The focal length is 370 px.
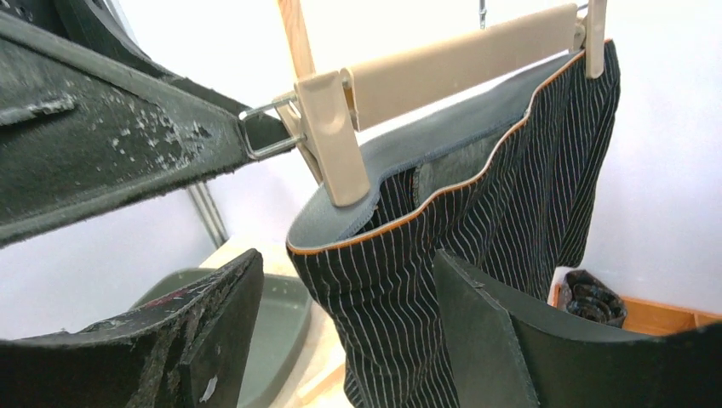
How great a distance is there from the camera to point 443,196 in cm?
16.8

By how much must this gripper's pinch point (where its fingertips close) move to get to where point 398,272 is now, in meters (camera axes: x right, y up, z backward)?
(0.021, -0.009, -0.016)

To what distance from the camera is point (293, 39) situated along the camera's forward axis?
345mm

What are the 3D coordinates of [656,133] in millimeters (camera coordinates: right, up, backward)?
(346, 85, -425)

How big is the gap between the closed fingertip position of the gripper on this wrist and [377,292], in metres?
0.026

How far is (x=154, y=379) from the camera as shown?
6.7 centimetres

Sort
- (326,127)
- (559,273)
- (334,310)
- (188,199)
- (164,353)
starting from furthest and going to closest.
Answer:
(188,199)
(559,273)
(334,310)
(326,127)
(164,353)

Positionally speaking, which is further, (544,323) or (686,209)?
(686,209)

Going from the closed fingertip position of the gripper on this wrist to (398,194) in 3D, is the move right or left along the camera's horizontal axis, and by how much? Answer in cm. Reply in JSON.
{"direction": "right", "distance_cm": 2.0}

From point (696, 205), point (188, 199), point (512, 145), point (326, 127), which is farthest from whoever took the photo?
point (188, 199)

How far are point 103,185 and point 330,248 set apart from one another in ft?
0.271

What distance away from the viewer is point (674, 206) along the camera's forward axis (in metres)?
0.455

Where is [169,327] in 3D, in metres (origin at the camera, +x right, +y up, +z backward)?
(-0.039, -0.025, -0.074)

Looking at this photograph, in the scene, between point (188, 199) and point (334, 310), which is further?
point (188, 199)

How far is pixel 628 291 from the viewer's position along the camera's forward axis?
1.780 ft

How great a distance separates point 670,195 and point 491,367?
0.508m

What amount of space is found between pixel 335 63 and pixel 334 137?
45.9 cm

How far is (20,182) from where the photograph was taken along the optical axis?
72mm

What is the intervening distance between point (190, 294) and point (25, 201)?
0.040 meters

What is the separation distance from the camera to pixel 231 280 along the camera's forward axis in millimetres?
109

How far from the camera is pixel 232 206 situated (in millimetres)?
883

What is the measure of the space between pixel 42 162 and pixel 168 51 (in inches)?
29.18

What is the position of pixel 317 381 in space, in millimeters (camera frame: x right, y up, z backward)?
(-66, -260, -544)

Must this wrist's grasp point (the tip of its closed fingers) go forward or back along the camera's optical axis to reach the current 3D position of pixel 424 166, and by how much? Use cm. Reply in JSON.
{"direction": "forward", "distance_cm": 2.4}

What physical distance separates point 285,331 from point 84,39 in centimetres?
58.0

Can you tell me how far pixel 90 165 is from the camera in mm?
74

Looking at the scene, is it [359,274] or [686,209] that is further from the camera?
[686,209]
